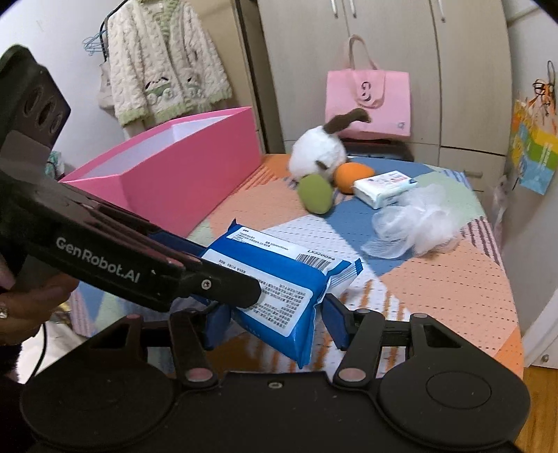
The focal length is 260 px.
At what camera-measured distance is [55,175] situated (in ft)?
3.090

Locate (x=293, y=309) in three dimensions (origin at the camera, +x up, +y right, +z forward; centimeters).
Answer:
(-3.3, 0.9, 12.6)

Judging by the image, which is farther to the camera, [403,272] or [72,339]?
[72,339]

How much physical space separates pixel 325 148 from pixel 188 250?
214mm

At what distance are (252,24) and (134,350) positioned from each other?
1308mm

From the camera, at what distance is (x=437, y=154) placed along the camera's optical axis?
0.885 metres

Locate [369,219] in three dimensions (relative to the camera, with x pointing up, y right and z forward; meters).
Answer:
(0.026, 0.103, 0.271)

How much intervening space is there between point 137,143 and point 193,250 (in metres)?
0.350

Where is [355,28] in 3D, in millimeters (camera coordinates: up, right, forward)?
(813, 309, 697)

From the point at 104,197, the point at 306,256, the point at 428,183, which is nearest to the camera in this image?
the point at 306,256

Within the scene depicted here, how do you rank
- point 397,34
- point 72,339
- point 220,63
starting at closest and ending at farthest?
point 72,339 → point 397,34 → point 220,63

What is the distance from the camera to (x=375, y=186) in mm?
284

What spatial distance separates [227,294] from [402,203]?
0.588ft

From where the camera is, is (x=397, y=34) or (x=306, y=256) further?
(x=397, y=34)

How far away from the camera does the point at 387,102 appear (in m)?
0.750

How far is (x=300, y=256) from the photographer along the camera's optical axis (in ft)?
0.503

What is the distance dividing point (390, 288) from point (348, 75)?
0.903 metres

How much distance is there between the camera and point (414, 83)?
75.1cm

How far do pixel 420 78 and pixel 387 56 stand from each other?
150 millimetres

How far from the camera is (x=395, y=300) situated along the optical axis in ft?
0.595

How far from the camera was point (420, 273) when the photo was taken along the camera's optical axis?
0.197 m

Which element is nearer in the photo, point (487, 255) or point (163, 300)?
point (163, 300)

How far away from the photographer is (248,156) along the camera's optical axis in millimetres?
411
